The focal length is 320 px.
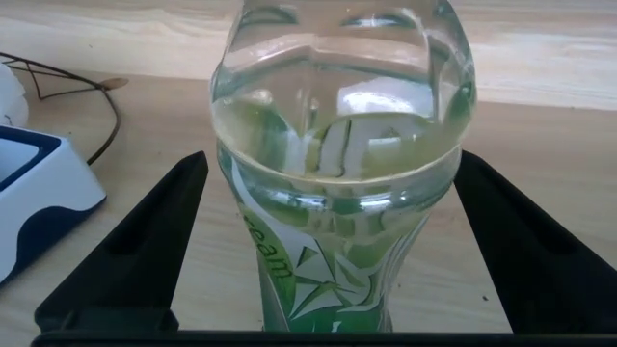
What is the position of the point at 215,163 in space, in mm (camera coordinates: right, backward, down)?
(-95, -327, -9)

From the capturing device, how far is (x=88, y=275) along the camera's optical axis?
0.067 meters

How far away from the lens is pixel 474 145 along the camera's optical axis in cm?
33.7

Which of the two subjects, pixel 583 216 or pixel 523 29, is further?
pixel 523 29

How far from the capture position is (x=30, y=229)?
230 millimetres

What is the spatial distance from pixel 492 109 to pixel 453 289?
272 millimetres

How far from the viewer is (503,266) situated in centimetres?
8.8

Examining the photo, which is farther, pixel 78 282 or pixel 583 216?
pixel 583 216

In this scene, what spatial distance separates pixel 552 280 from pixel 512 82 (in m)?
0.396

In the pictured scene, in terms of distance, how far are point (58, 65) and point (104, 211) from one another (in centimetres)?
43.2

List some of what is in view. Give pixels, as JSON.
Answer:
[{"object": "upright bottle", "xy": [338, 116]}]

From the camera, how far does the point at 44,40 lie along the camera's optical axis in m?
0.526

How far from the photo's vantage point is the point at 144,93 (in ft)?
1.546

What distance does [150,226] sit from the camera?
0.082 metres

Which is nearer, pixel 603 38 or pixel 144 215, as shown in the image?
pixel 144 215

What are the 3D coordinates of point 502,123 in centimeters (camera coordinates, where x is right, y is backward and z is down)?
(23.0, -36.7, -5.7)

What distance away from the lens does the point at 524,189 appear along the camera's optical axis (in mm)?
286

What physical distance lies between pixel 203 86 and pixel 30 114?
23.5cm
